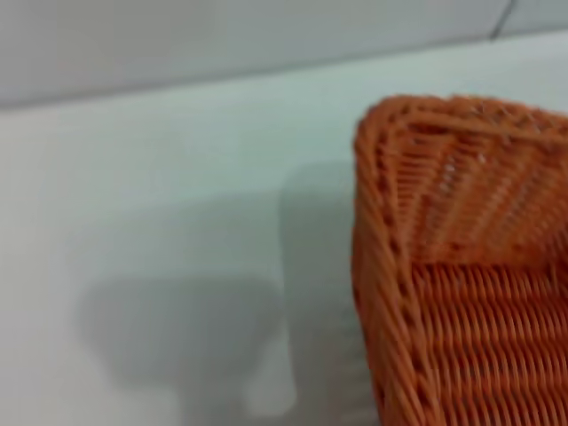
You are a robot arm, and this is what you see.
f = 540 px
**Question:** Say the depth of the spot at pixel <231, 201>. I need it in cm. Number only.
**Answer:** 32.4

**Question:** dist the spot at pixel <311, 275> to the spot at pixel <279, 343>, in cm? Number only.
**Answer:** 4.4

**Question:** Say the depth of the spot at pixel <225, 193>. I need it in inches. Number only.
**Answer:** 12.8

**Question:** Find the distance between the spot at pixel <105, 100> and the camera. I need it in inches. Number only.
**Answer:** 13.7

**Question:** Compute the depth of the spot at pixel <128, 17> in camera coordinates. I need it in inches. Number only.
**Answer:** 12.1

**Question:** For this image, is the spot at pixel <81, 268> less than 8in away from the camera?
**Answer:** no

